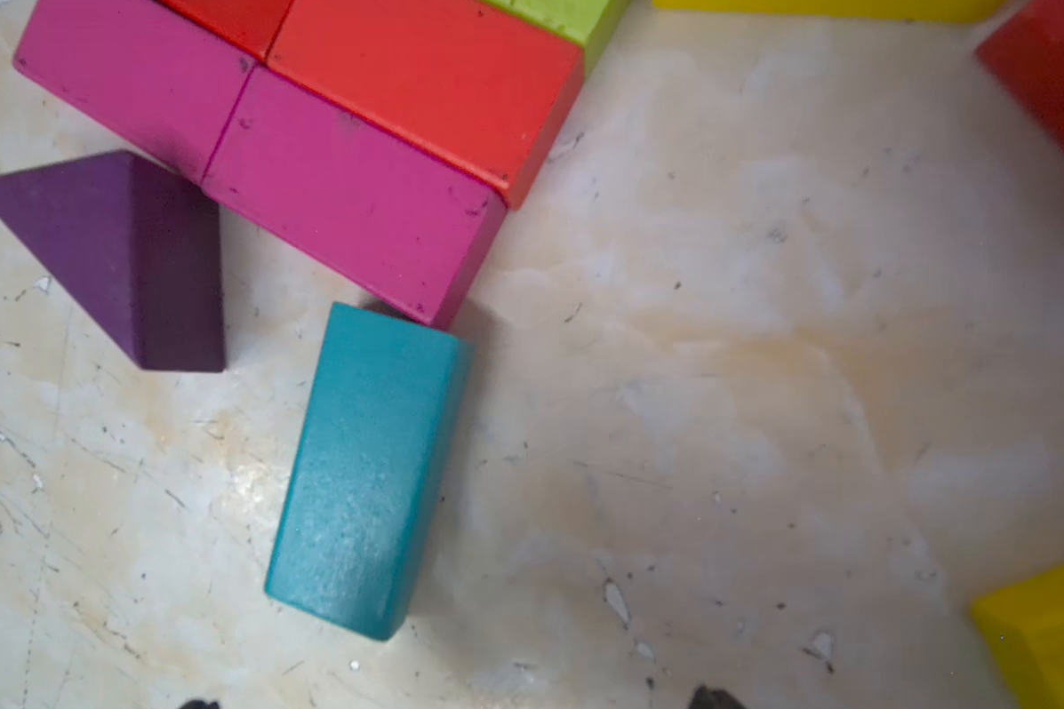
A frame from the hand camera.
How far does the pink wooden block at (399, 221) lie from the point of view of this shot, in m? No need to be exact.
0.12 metres.

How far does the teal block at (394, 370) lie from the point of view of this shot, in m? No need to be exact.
0.12 metres.

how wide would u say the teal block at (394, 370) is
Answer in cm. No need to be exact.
3 centimetres.

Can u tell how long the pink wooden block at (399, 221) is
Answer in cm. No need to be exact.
6 centimetres.

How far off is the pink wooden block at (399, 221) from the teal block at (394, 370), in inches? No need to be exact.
1 inch.

